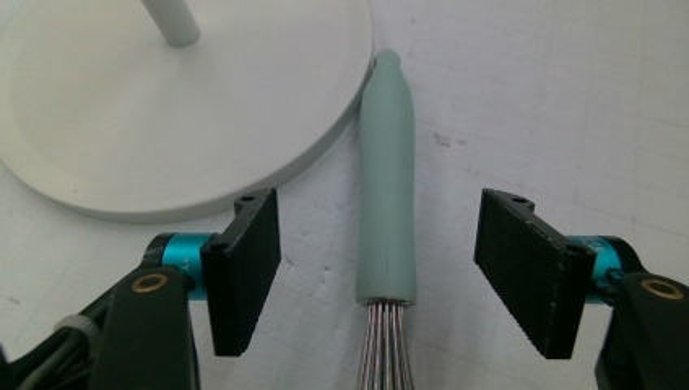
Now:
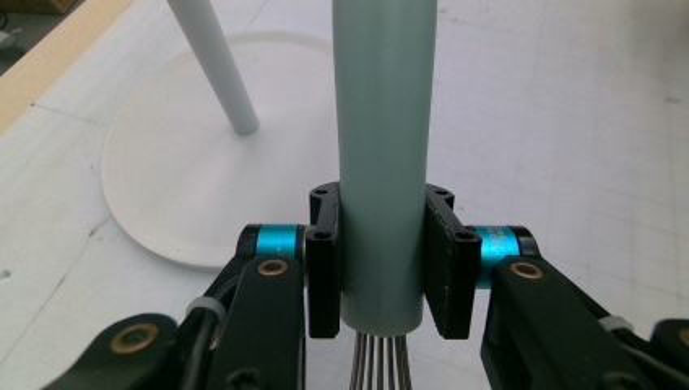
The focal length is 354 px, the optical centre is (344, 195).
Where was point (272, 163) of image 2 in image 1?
[212, 81]
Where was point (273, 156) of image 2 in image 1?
[215, 73]
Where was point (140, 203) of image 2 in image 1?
[32, 131]
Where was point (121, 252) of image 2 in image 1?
[5, 196]
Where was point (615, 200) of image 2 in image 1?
[669, 134]
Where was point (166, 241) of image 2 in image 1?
[61, 179]
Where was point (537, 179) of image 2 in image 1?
[564, 107]
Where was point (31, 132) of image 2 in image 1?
out of view
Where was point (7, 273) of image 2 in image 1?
out of view
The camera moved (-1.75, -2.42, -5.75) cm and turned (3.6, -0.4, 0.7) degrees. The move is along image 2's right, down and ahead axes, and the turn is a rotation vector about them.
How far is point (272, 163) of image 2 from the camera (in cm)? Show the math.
In image 1: (212, 81)
Lens distortion: small
With the camera's turn undone = (212, 81) rotated by (-3.6, 0.4, -0.7) degrees = (216, 107)
Shift in x = 216 - 272 = -56 px
Pixels from centre = 216 - 344 = -128 px
Depth = (focal length * move right - pixels from centre * move ahead) / shift = (354 * (-1.75) - (-128) * (-5.75)) / (-56) = (-619.5 - 736) / (-56) = -1355.5 / (-56) = 24.2 cm
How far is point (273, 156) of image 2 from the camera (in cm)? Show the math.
In image 1: (215, 73)
Lens distortion: small
With the camera's turn undone = (215, 73) rotated by (-3.6, 0.4, -0.7) degrees = (219, 99)
Shift in y = 99 - 156 = -57 px
Pixels from centre = 99 - 195 = -96 px
Depth = (focal length * move down - pixels from centre * move ahead) / shift = (354 * (-2.42) - (-96) * (-5.75)) / (-57) = (-856.68 - 552) / (-57) = -1408.68 / (-57) = 24.7 cm
